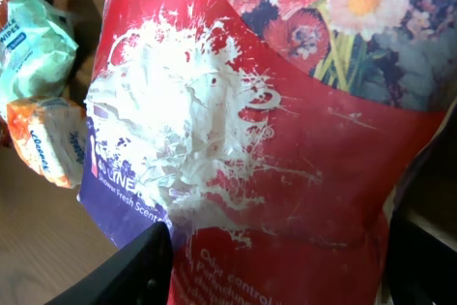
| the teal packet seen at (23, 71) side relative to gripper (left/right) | left |
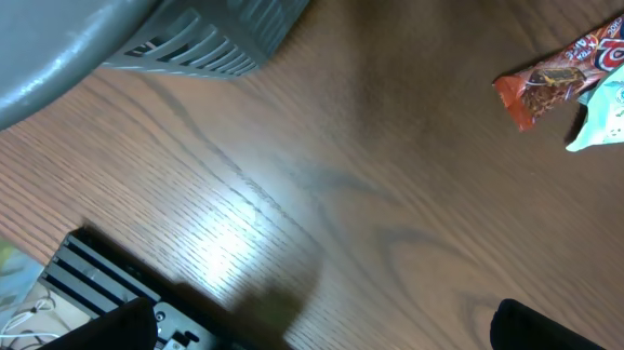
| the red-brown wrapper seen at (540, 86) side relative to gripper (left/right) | right |
